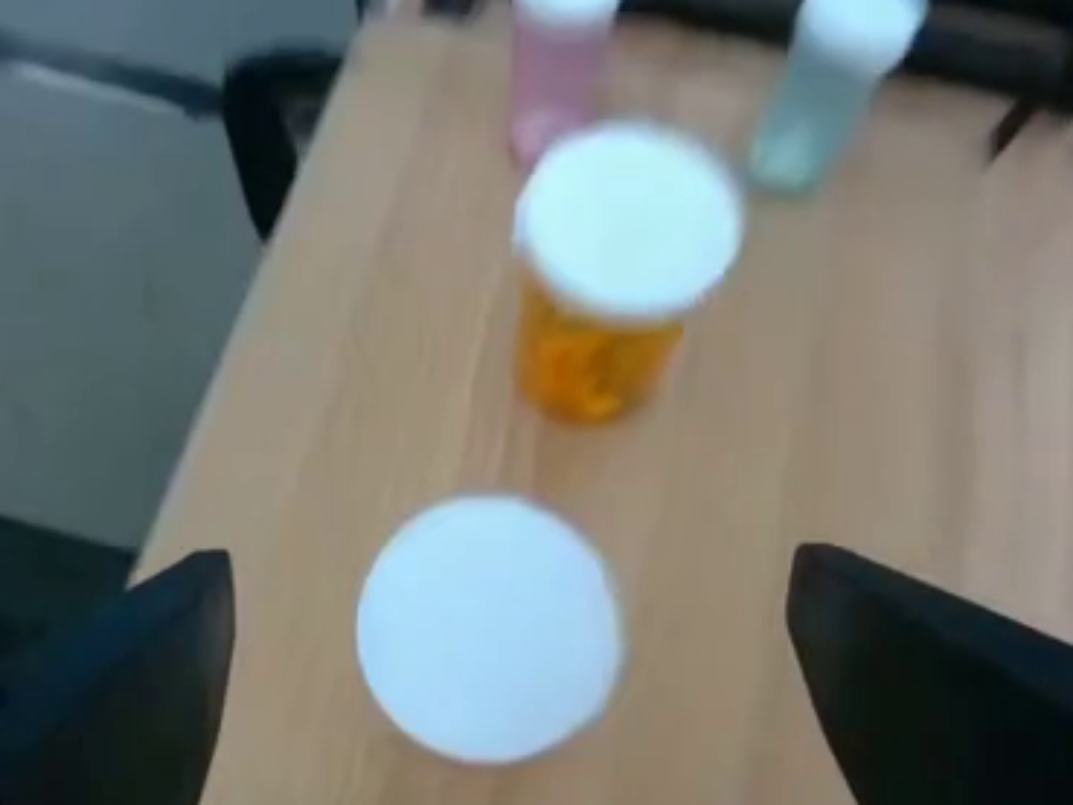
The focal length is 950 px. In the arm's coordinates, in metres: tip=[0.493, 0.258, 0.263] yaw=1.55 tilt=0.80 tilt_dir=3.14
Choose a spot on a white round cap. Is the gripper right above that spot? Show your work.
White round cap: at (489, 623)
Spot straight below the gripper: (495, 673)
Gap right in the image ≈ 0.000 m
Gap up in the image ≈ 0.008 m
Image right, in the arm's axes = (cos(yaw), sin(yaw)) = (cos(1.55), sin(1.55)) = (0.021, 1.000)
Image up, in the arm's axes = (-sin(yaw), cos(yaw)) = (-1.000, 0.021)
Move = gap right · image right + gap up · image up = 0.000 · (0.021, 1.000) + 0.008 · (-1.000, 0.021) = (-0.008, 0.000) m
Target = tip + move = (0.493, 0.258) + (-0.008, 0.000) = (0.485, 0.258) m
Length of the move = √((-0.008)² + 0.000²) = 0.008 m
Lined up (within 0.02 m)? 0.008 < 0.02, so yes
